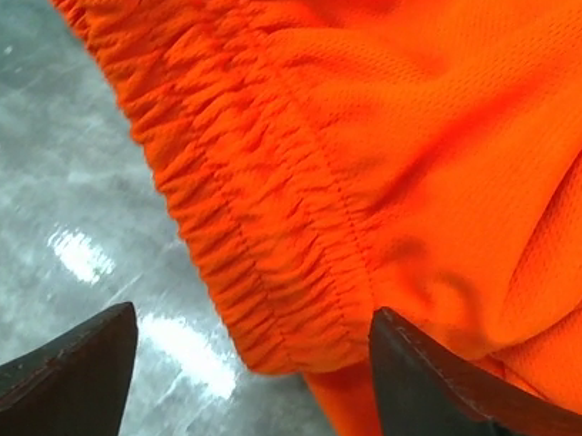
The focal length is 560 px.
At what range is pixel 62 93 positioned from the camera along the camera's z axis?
23.8 centimetres

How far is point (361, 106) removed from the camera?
5.89 inches

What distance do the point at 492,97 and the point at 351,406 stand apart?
100 millimetres

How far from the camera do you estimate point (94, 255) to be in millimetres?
223

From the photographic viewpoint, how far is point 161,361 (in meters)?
0.211

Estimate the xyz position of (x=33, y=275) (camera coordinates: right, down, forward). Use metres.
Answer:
(-0.106, 0.024, 0.225)

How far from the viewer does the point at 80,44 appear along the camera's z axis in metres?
0.241

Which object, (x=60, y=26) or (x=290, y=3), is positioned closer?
(x=290, y=3)

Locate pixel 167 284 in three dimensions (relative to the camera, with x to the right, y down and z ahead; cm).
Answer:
(-4.8, 2.6, 21.6)

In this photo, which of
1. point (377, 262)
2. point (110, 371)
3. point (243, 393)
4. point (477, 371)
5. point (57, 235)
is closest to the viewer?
point (477, 371)

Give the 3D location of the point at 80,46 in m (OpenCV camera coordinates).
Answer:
(-0.091, -0.074, 0.241)

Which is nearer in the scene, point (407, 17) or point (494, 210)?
point (494, 210)

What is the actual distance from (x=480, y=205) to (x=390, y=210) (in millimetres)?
23

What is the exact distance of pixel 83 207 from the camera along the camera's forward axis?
0.227m

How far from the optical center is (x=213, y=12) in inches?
6.12

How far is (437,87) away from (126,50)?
3.22 inches

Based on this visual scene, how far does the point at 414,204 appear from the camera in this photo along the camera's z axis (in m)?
0.149

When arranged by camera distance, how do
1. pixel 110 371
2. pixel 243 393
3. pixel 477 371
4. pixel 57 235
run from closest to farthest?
pixel 477 371
pixel 110 371
pixel 243 393
pixel 57 235

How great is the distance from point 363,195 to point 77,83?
15.0cm

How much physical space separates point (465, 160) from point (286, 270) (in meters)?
0.054

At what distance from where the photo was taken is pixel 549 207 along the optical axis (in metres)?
0.141

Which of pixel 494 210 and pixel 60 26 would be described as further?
pixel 60 26
